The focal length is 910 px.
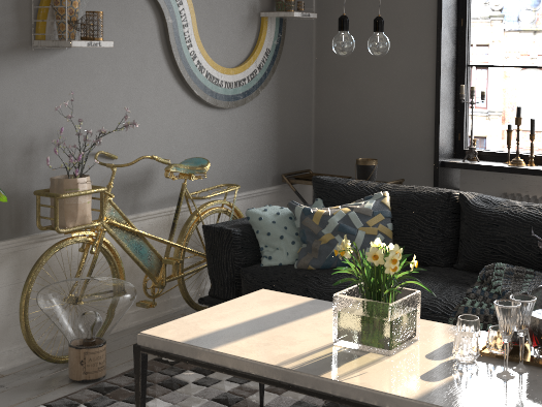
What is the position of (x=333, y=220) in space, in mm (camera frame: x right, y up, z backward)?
(314, -83, -4554)

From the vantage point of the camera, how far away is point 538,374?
9.21ft

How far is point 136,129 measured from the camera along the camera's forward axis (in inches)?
194

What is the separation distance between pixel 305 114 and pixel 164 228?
1478mm

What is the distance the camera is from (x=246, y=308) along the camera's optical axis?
3528 mm

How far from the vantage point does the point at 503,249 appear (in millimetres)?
4295

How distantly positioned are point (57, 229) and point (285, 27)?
2.27 m

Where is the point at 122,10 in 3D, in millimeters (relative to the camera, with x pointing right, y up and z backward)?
(-770, 998, -4726)

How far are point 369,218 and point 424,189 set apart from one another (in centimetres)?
34

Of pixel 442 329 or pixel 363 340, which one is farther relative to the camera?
pixel 442 329

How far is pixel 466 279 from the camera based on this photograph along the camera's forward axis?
171 inches

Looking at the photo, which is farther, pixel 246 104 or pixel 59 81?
pixel 246 104

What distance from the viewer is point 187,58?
5.11 m

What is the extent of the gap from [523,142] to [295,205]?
3435 centimetres

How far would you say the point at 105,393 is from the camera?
13.3 feet

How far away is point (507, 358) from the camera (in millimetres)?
2783

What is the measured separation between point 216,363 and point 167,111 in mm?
2316

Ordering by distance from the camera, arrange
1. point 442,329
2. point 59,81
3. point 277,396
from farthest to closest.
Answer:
point 59,81, point 277,396, point 442,329

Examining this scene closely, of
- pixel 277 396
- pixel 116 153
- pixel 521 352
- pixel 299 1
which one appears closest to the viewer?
pixel 521 352

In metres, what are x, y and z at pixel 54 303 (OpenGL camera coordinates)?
(-0.92, -0.42, -4.04)

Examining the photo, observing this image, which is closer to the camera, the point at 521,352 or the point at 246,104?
the point at 521,352

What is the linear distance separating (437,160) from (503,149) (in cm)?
3342

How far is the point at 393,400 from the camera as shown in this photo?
105 inches
